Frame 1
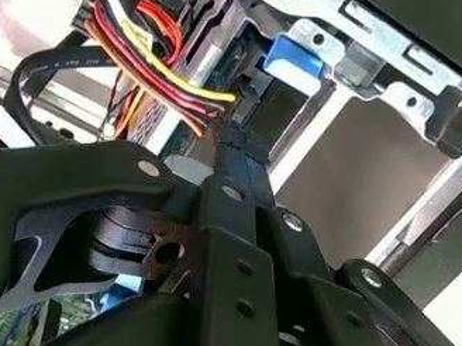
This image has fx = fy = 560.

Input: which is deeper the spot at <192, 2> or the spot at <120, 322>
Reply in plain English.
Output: Of the spot at <192, 2> and the spot at <120, 322>, the more distant from the viewpoint is the spot at <192, 2>.
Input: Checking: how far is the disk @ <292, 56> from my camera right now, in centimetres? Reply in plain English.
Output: From where the picture was taken, the disk @ <292, 56> is about 16.1 cm away.
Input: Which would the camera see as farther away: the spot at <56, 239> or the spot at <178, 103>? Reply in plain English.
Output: Of the two, the spot at <56, 239> and the spot at <178, 103>, the farther is the spot at <178, 103>.
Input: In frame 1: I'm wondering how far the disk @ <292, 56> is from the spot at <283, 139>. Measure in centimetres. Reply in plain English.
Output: The direct distance between the spot at <283, 139> and the disk @ <292, 56> works out to 3.0 cm.
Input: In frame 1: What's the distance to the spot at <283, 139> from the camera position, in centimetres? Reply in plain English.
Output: Measured from the camera, the spot at <283, 139> is 18.0 cm away.
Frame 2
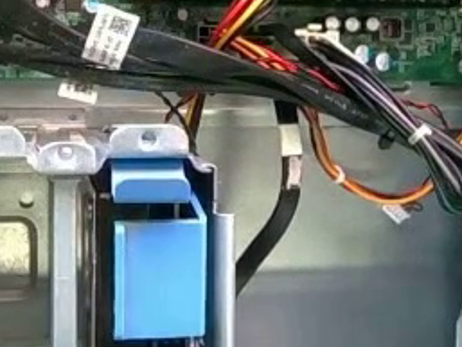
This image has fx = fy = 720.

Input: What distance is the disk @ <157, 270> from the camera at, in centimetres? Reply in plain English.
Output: The depth at the disk @ <157, 270> is 15.9 cm.
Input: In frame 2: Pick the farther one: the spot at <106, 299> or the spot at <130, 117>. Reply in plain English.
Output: For the spot at <106, 299> versus the spot at <130, 117>, the deeper object is the spot at <130, 117>.
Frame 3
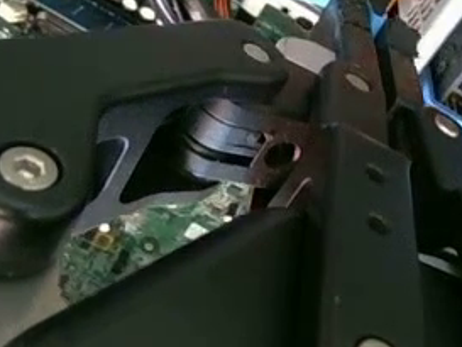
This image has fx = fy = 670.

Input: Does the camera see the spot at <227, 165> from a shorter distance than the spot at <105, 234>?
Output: yes
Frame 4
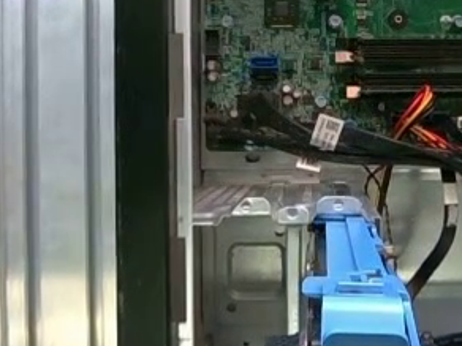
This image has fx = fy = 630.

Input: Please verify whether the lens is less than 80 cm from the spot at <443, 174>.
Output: yes
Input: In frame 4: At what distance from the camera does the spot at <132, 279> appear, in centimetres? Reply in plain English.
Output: The camera sees the spot at <132, 279> at a depth of 23.9 cm.
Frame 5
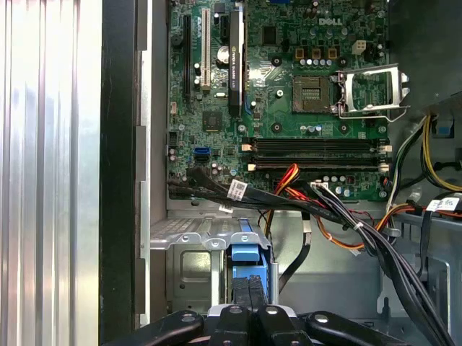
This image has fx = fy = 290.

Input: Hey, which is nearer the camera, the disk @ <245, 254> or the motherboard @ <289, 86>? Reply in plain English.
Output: Out of the disk @ <245, 254> and the motherboard @ <289, 86>, closest to the camera is the disk.
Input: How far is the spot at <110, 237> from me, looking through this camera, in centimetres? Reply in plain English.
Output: The distance from the camera to the spot at <110, 237> is 15.8 cm.
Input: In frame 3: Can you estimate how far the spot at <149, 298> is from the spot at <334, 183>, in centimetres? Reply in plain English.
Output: The straight-line distance between the spot at <334, 183> and the spot at <149, 298> is 2.8 cm.
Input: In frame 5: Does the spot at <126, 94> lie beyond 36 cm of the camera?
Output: no
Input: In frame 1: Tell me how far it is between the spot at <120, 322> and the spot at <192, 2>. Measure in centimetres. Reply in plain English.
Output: Taking depth into account, the spot at <120, 322> and the spot at <192, 2> are 19.9 cm apart.
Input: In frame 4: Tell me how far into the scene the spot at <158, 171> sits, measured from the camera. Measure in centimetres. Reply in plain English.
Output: From where the picture was taken, the spot at <158, 171> is about 23.5 cm away.
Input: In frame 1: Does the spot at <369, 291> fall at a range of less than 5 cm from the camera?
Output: no
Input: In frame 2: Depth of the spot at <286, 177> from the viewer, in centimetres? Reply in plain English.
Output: The spot at <286, 177> is at a depth of 26.3 cm.
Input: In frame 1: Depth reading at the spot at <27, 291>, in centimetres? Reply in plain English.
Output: The camera sees the spot at <27, 291> at a depth of 9.7 cm.
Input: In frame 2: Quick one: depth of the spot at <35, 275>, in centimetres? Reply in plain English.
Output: The camera is separated from the spot at <35, 275> by 30.3 cm.
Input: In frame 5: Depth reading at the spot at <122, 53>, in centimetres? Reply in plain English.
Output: Judging by eye, the spot at <122, 53> is 15.9 cm from the camera.
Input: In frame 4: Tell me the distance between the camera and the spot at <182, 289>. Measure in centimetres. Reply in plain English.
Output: Looking through the camera, the spot at <182, 289> is about 24.3 cm away.
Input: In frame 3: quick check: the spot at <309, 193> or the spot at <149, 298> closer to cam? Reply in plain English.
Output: Measured from the camera, the closer of the spot at <309, 193> and the spot at <149, 298> is the spot at <149, 298>.
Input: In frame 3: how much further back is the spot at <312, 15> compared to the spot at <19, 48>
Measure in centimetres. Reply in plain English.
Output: With the spot at <19, 48> set to zero depth, the spot at <312, 15> sits at 22.3 cm.
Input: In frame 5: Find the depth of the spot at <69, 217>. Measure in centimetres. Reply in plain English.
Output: Looking through the camera, the spot at <69, 217> is about 33.1 cm away.
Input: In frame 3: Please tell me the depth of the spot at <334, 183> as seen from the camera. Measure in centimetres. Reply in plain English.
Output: The camera sees the spot at <334, 183> at a depth of 8.6 cm.
